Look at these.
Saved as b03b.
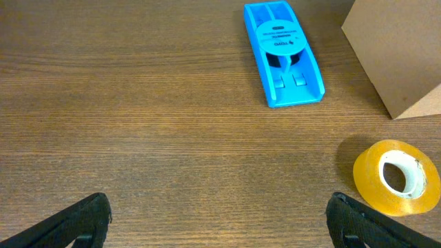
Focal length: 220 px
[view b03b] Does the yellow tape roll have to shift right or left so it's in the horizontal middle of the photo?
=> left
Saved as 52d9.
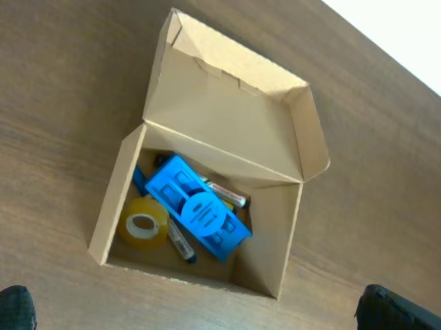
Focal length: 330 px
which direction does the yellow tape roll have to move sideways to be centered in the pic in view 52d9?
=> right
